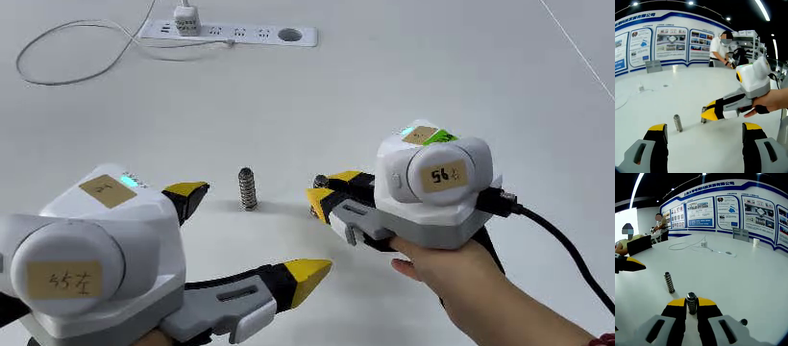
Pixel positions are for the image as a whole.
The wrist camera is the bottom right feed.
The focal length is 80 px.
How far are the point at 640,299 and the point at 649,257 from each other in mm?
314

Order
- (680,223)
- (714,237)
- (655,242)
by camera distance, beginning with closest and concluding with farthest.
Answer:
(714,237) < (655,242) < (680,223)

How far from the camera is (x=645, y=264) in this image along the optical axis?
293 millimetres

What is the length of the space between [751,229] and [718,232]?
100.4 cm

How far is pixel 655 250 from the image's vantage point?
1.571 feet

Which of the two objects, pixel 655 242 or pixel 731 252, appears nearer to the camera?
pixel 731 252

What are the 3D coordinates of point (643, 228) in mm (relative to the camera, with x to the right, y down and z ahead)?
(-3266, -1858, 3106)

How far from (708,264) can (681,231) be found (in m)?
3.283

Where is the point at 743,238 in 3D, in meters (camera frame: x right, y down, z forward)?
(1.009, -0.478, 1.546)

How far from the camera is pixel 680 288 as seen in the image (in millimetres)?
182

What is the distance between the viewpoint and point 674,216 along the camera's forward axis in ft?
10.012

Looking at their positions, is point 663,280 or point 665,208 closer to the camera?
point 663,280

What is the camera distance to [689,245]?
56.6 cm

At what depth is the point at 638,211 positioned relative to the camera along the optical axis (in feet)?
8.072

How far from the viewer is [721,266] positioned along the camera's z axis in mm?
288

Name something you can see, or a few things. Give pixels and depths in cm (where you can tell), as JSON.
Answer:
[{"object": "spring", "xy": [669, 282], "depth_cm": 15.1}, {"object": "small metal stub", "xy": [743, 321]}, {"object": "paper cup", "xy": [755, 242], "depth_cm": 59.7}]

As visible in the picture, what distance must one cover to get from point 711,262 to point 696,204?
2.715m

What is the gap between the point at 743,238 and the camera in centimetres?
154.8
